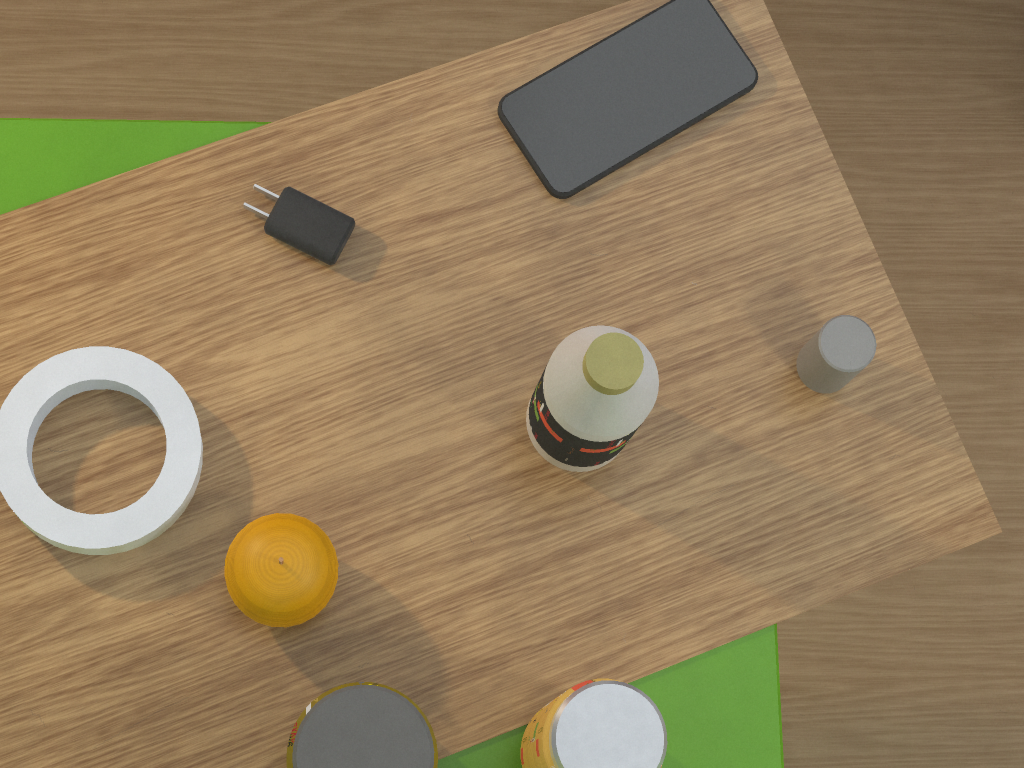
the phone at (626, 95) depth (from camera): 124.0 centimeters
spatial distance the cylinder at (836, 354) to the phone at (626, 95): 20.6 centimeters
camera distance difference the spot at pixel (936, 6) vs the bottle at (591, 398): 93.5 centimeters
